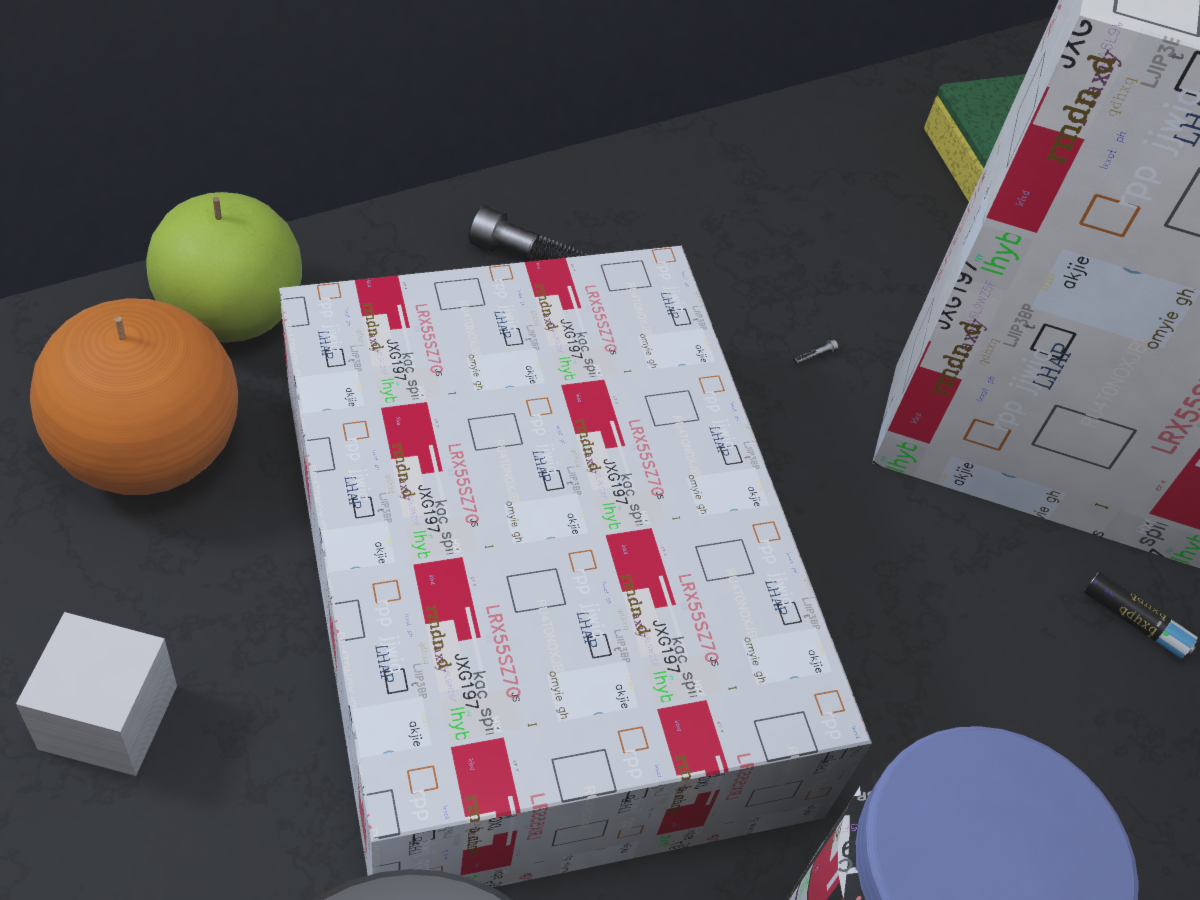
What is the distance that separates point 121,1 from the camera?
81.3cm

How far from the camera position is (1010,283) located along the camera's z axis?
503 millimetres

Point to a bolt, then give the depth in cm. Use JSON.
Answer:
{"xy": [513, 237], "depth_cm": 63.3}

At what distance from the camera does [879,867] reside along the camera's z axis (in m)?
0.379

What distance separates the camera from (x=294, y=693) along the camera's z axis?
50.9 cm

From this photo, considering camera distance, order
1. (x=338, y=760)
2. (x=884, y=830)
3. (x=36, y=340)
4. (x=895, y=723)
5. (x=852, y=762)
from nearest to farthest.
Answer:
(x=884, y=830)
(x=852, y=762)
(x=338, y=760)
(x=895, y=723)
(x=36, y=340)

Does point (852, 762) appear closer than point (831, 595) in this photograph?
Yes

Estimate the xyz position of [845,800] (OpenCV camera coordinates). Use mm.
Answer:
(87, 124, 510)

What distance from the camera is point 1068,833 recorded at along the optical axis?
0.391m

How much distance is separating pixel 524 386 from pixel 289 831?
17.3 cm

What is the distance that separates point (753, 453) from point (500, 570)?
0.104 metres

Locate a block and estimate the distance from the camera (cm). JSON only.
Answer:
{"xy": [98, 693], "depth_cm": 46.4}

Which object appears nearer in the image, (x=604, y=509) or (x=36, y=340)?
(x=604, y=509)

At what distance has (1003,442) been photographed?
0.565 meters

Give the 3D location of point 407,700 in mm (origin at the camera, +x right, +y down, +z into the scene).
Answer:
(-59, 77, 443)

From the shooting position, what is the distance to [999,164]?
0.495 m

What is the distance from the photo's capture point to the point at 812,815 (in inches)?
19.62

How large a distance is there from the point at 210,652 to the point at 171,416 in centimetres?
8.6

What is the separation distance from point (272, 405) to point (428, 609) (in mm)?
158
